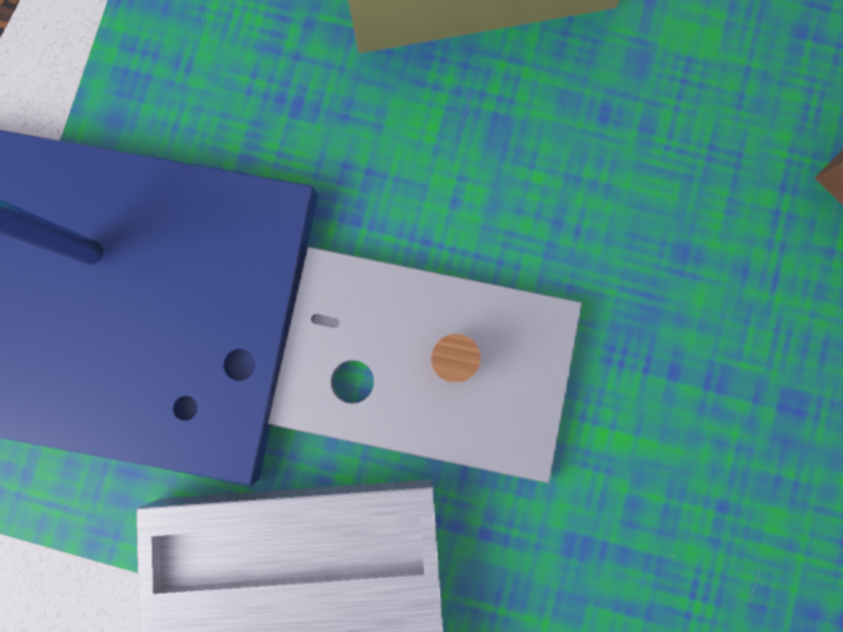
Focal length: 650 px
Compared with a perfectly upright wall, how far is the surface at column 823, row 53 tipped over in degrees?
90 deg.
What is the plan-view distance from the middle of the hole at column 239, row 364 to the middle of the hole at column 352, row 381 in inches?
1.7 inches.
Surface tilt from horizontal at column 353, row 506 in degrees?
0 deg.
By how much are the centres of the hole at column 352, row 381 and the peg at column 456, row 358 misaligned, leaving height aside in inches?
1.6 inches.
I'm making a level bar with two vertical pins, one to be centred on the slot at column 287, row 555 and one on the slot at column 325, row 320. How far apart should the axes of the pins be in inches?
3.4 inches.
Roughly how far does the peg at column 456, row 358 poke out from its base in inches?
0.6 inches.
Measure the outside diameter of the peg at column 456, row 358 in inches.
0.7 inches.
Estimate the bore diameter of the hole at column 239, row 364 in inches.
0.5 inches.
